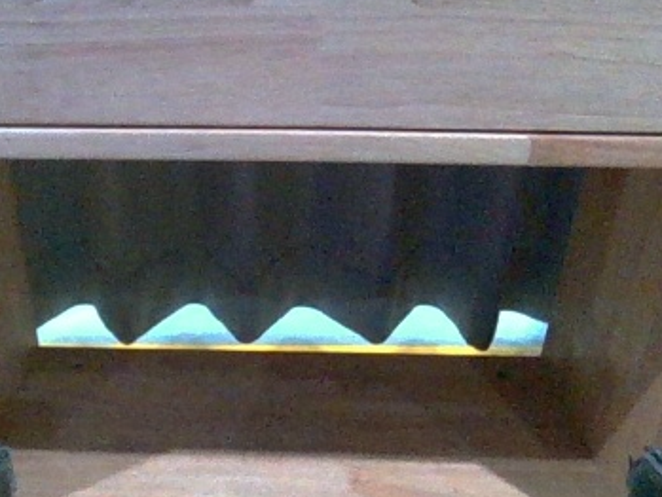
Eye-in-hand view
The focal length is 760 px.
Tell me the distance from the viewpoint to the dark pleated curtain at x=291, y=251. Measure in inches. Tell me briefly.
Close to 33.3 inches.
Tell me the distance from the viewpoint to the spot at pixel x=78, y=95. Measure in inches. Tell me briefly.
Close to 15.3 inches.
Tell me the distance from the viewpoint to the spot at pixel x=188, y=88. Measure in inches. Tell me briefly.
Close to 15.3 inches.
